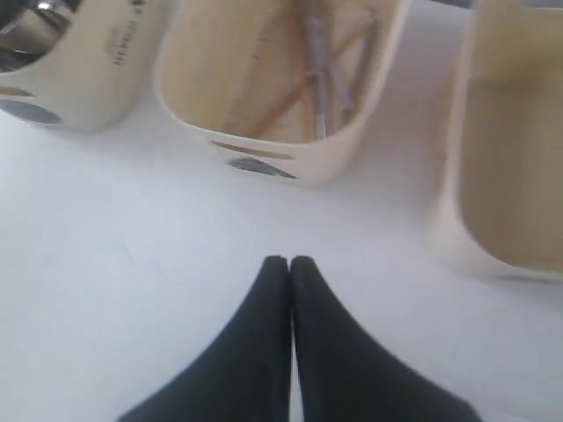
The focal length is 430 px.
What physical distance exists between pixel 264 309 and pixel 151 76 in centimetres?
50.9

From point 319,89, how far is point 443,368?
0.985 feet

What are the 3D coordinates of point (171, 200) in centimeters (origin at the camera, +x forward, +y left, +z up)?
(48.3, 12.1, -0.8)

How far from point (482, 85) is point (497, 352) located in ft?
0.88

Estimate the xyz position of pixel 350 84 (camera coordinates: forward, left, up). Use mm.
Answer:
(468, -76, 117)

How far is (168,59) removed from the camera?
1.153 feet

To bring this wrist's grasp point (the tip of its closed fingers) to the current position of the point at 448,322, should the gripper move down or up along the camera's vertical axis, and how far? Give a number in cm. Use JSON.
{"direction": "down", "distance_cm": 8.8}

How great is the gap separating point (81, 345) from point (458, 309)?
14.55 inches

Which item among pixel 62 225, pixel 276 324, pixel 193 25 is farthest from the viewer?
pixel 62 225

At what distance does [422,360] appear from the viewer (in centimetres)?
40.0

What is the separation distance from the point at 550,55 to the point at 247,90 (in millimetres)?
299

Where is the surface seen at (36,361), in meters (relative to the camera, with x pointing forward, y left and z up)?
(0.436, 0.243, -0.167)

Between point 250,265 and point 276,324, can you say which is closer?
point 276,324

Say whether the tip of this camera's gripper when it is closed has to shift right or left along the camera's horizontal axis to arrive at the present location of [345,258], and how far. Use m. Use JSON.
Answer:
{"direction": "right", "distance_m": 0.066}

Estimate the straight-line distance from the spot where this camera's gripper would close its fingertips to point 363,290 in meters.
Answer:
0.32

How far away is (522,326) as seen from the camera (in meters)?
0.40

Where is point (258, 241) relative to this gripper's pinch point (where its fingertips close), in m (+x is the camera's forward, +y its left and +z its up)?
(0.335, 0.023, -0.018)

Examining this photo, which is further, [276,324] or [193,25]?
[193,25]

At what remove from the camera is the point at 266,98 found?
18.74 inches

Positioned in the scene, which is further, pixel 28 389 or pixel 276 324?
pixel 28 389

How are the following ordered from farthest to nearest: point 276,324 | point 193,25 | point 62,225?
point 62,225 → point 193,25 → point 276,324

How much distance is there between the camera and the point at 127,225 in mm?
479

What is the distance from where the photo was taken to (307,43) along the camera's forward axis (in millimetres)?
483

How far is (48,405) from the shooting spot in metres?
0.42

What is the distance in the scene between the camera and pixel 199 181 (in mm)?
487

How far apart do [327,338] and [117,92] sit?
1.534 ft

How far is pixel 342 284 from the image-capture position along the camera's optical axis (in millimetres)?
430
